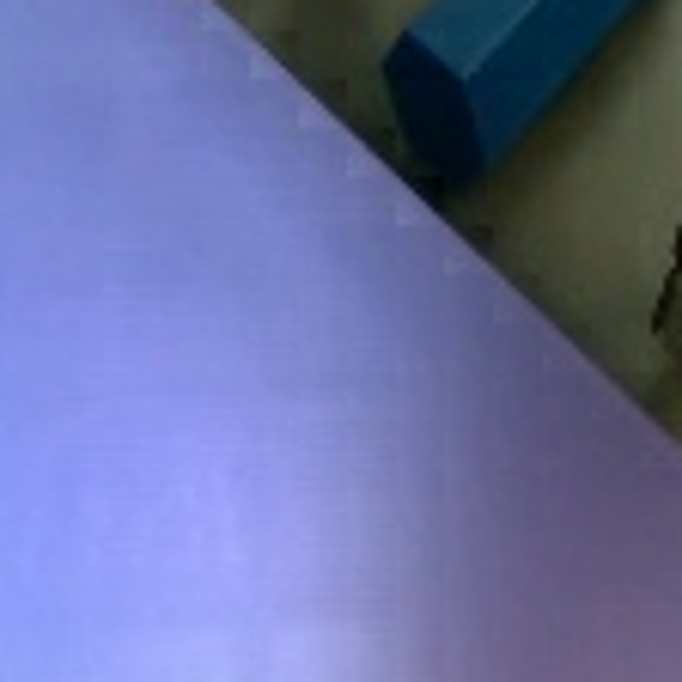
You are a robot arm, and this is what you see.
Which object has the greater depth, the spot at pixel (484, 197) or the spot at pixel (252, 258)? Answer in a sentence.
That would be the spot at pixel (484, 197).
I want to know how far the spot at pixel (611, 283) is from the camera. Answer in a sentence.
The spot at pixel (611, 283) sits about 0.142 m away.
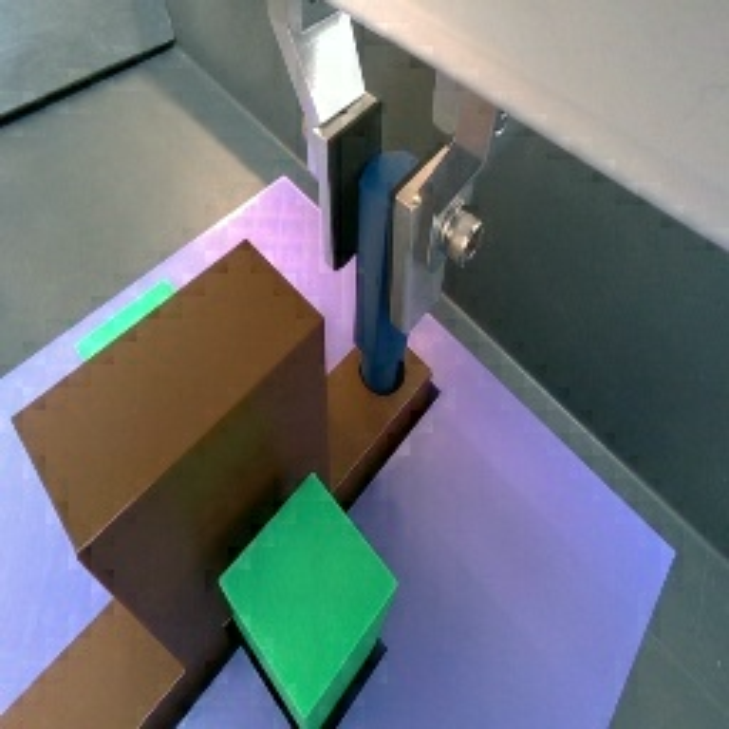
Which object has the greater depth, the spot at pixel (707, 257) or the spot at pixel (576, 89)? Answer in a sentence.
That would be the spot at pixel (707, 257).
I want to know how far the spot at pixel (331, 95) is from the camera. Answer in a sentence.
The spot at pixel (331, 95) sits about 0.126 m away.
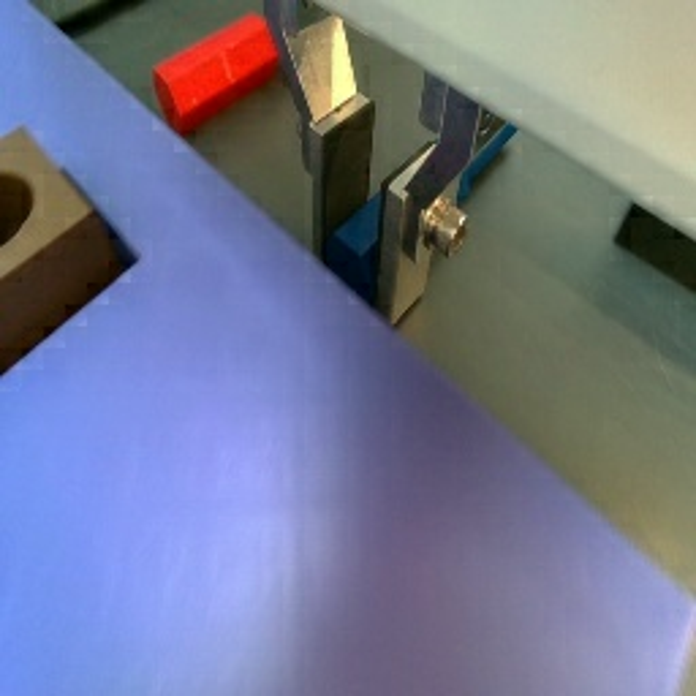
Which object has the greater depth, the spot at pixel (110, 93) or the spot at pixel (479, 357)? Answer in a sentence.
That would be the spot at pixel (479, 357).
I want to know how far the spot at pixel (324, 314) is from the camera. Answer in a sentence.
The spot at pixel (324, 314) sits about 0.078 m away.
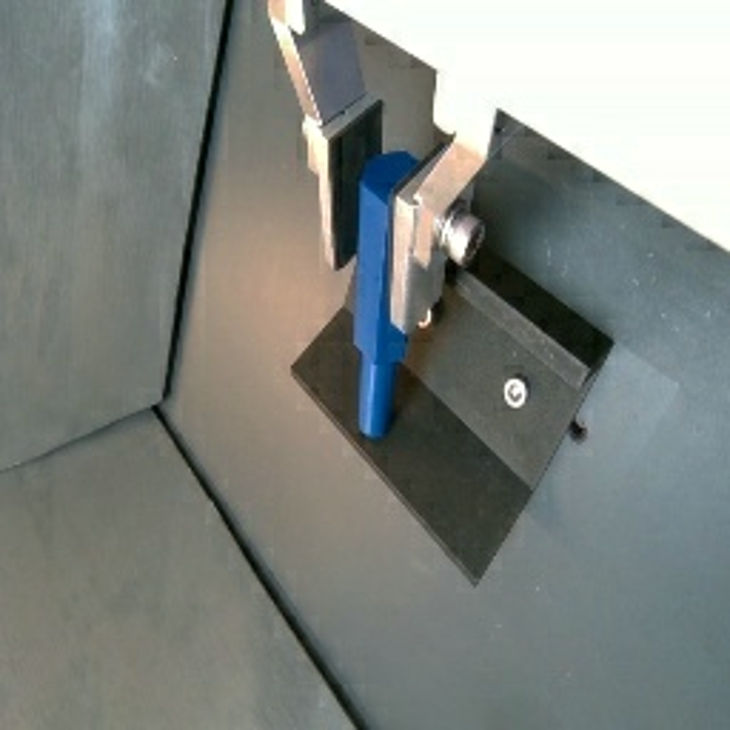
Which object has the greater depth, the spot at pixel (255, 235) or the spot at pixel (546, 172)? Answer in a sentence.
That would be the spot at pixel (255, 235).
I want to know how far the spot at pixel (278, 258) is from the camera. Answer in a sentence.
The spot at pixel (278, 258) sits about 0.285 m away.
